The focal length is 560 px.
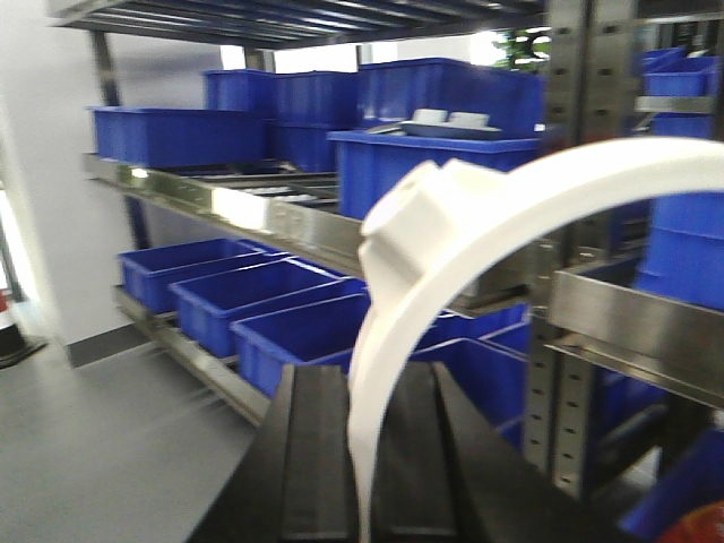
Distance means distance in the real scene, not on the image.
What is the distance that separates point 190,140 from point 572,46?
1.329m

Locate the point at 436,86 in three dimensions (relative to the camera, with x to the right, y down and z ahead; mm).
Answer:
(144, -322, 1066)

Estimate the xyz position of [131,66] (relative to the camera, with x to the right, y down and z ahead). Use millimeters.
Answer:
(-929, -769, 2284)

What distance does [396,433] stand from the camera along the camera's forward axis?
9.2 centimetres

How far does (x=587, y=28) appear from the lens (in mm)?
734

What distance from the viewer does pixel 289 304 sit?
6.070 feet

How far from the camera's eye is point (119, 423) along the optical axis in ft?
6.709

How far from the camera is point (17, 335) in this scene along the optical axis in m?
2.704

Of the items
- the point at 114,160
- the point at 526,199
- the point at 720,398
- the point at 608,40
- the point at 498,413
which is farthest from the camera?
the point at 114,160

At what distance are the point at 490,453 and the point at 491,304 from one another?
2.364 feet

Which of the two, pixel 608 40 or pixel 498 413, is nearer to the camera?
pixel 608 40

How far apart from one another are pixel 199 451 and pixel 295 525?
1.964 m

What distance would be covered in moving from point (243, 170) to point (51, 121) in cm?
81.0

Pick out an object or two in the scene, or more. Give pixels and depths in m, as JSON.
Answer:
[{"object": "thicker fitting", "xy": [419, 226], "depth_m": 0.088}, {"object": "white curved PVC pipe", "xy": [543, 188], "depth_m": 0.083}, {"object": "blue bin", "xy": [294, 335], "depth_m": 1.718}]

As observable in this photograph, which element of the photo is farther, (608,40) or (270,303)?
(270,303)

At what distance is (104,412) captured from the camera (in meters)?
2.121

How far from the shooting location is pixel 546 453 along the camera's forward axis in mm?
974

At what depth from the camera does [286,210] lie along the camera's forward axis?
0.979 meters
